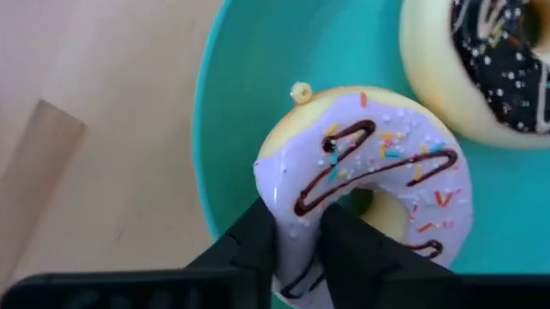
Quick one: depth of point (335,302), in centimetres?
7.9 cm.

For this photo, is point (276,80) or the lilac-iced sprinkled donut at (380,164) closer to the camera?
The lilac-iced sprinkled donut at (380,164).

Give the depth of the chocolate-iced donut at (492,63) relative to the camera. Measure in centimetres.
9.5 cm.

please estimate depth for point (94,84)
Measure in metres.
0.108 m.

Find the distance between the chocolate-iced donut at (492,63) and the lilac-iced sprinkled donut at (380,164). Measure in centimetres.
5.0 cm.

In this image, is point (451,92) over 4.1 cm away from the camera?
Yes.

